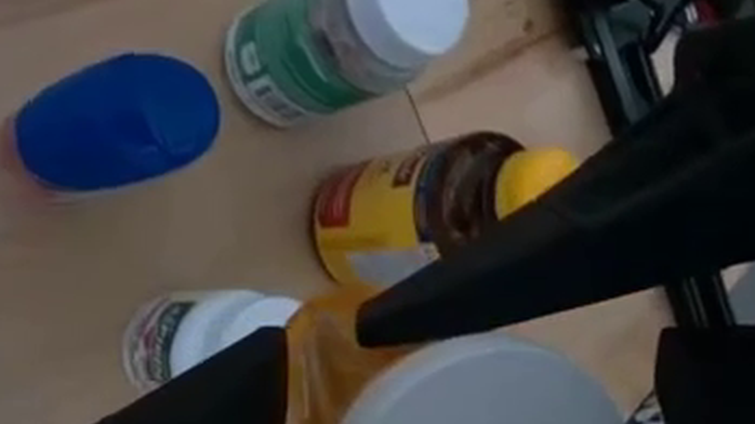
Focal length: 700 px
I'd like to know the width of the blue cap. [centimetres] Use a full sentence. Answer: The blue cap is approximately 3.8 cm in width.
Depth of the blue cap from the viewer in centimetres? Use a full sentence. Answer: The camera is separated from the blue cap by 21.3 cm.
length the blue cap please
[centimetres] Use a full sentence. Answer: The real-world length of the blue cap comes to approximately 6.3 cm.
